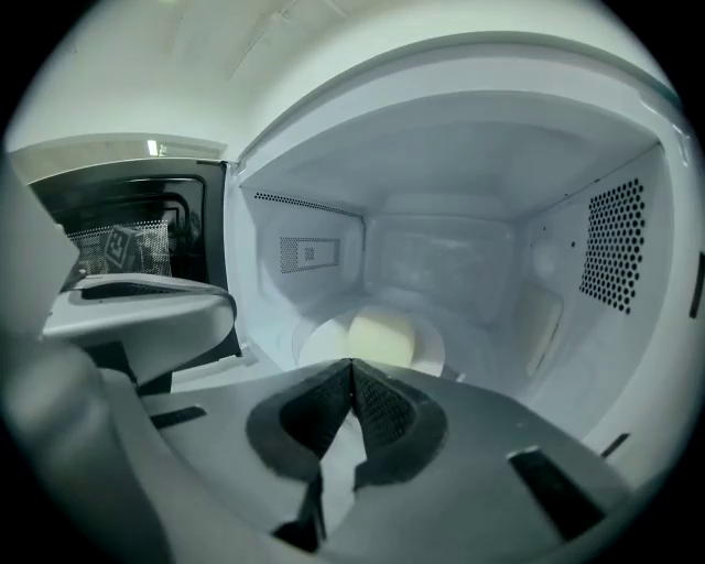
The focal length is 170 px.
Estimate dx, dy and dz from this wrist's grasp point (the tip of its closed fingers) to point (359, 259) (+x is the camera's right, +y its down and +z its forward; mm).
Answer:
(22, -99, 274)

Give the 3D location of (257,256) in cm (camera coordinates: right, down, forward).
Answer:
(-12.3, -3.0, 19.6)

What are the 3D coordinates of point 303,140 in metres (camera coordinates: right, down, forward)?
(-0.028, -0.079, 0.076)

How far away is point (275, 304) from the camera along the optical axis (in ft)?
0.785

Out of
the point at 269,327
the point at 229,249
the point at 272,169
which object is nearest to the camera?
the point at 272,169

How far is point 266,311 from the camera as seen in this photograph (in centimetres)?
22.5

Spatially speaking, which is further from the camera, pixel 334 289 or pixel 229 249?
pixel 334 289

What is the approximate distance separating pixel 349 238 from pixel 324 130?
0.920ft

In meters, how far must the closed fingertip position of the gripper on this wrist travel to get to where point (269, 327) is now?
0.174

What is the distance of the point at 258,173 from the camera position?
11.8 cm

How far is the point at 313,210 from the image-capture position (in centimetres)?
24.7

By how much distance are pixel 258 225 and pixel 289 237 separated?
0.170 feet

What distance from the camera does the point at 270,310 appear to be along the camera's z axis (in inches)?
9.11

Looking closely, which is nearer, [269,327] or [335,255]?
[269,327]

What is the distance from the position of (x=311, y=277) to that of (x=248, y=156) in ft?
0.674

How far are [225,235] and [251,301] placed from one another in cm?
9.3

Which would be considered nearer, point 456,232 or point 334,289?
point 456,232

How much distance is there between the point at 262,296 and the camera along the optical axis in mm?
217

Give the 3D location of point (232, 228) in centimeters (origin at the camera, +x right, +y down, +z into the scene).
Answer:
(-13.4, -5.7, 15.8)

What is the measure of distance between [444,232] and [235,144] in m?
2.399

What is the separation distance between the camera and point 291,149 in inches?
3.33

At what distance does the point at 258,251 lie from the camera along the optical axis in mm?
195

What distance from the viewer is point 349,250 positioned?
0.359 metres

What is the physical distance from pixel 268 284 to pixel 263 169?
0.154 meters

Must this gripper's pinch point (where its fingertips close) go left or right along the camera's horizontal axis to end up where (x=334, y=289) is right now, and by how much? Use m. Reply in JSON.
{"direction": "left", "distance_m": 0.033}

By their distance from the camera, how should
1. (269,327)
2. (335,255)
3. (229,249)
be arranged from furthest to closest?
(335,255) → (269,327) → (229,249)
